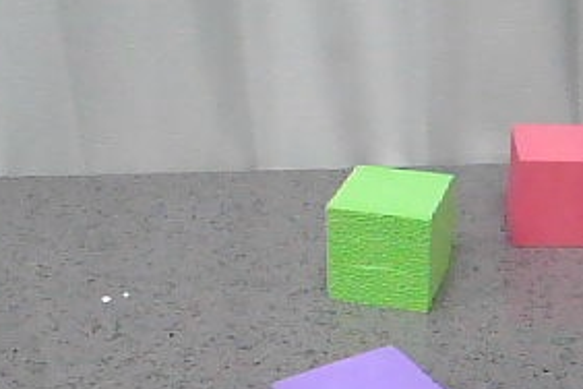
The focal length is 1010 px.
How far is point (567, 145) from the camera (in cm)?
63.2
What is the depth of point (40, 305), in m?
0.58
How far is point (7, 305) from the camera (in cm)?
58.3
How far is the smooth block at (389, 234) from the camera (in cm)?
59.1
